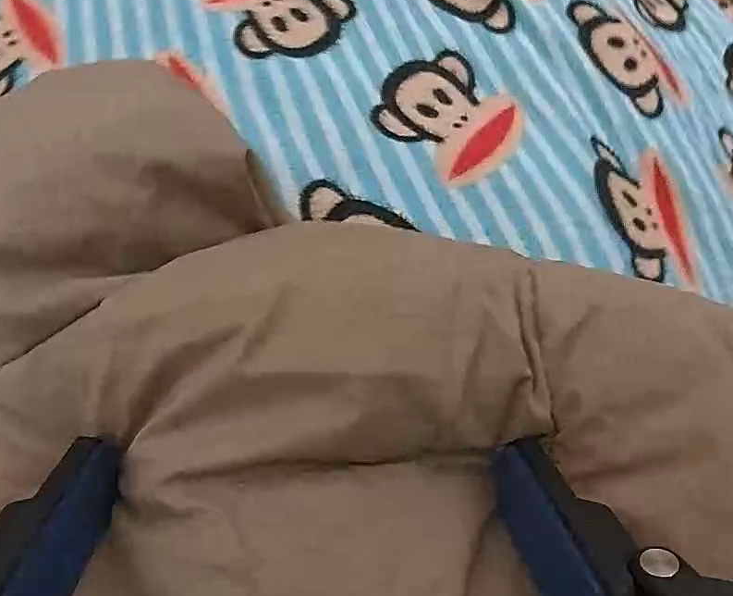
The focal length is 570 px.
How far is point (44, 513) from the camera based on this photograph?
0.264 ft

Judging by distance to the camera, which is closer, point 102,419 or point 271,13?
point 102,419

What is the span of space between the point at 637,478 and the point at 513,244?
14.4cm

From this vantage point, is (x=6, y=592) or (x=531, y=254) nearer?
(x=6, y=592)

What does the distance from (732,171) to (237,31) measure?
0.988 feet

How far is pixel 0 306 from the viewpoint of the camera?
0.115m

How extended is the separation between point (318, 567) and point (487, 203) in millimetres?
186

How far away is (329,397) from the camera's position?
11.0cm

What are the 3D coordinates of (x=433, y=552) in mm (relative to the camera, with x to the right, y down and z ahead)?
(14, 51, 106)

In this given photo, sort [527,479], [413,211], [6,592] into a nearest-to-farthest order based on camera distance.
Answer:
[6,592] < [527,479] < [413,211]

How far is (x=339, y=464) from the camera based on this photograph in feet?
0.374

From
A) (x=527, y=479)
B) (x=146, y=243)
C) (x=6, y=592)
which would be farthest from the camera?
(x=146, y=243)

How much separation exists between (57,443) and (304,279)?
0.065m

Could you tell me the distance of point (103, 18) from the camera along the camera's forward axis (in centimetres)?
24.7

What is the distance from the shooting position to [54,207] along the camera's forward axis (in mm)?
121

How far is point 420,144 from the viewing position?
0.258 m

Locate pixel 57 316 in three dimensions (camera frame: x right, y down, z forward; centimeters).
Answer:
(-7.1, 0.5, 11.7)

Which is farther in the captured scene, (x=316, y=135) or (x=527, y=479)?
(x=316, y=135)

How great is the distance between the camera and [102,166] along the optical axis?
0.409ft

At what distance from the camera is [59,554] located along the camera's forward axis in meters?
0.080

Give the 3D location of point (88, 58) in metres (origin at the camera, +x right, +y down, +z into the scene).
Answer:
(-0.134, -0.118, 0.237)

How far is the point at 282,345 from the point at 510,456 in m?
0.053

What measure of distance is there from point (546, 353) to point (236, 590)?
0.264 ft
